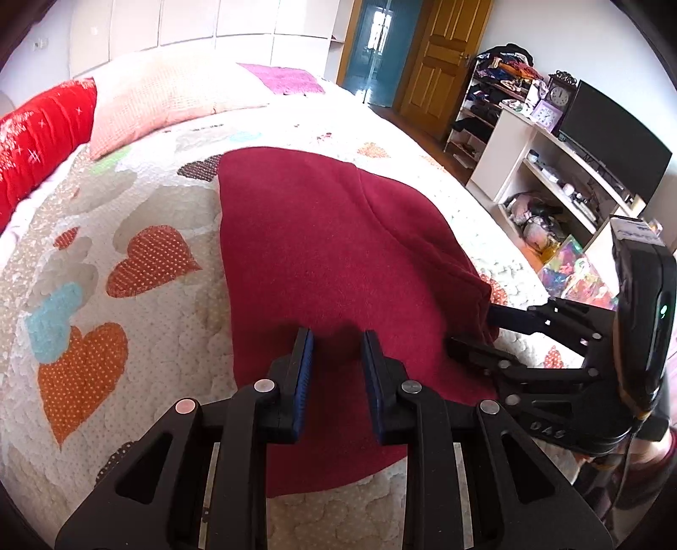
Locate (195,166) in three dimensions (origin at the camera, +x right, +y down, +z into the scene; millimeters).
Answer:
(-190, -151, 296)

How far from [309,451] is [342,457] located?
0.67 inches

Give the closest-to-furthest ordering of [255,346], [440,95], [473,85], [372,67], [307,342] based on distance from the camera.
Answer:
[307,342] → [255,346] → [473,85] → [440,95] → [372,67]

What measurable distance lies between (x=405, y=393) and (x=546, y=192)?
177.3 cm

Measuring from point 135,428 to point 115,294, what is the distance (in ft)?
0.376

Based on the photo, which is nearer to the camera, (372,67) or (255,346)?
(255,346)

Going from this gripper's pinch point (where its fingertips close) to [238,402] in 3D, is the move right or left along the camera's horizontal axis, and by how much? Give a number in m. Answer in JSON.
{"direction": "left", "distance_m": 0.028}

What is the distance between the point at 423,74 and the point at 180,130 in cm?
281.5

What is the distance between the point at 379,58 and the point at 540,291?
3.193m

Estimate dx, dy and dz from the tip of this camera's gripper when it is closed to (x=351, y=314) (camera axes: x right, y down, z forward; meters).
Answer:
(0.010, -0.014, 0.015)

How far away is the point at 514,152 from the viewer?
1.098 metres

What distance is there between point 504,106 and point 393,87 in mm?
2005

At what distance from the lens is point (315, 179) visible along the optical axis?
0.220 metres

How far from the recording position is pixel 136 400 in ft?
0.388

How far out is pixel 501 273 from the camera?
0.840 feet

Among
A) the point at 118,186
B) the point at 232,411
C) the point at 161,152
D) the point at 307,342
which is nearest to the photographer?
the point at 232,411

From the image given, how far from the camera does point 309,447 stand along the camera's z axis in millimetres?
109

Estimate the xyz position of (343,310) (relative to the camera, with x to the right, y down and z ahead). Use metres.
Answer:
(0.005, 0.019, 0.146)

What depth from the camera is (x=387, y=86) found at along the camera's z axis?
8.246 ft

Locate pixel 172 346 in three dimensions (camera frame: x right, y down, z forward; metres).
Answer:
(-0.110, 0.047, 0.148)

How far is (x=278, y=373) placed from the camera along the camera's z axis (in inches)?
3.46

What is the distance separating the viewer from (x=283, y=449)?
10.6 centimetres

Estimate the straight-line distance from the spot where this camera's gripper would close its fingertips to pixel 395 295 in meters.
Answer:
0.053

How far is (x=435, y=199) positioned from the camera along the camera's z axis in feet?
1.069

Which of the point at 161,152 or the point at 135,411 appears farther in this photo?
the point at 161,152

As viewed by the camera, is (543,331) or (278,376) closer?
(278,376)

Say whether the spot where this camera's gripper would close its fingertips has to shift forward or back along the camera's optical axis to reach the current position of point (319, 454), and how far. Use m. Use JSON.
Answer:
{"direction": "back", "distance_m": 0.023}
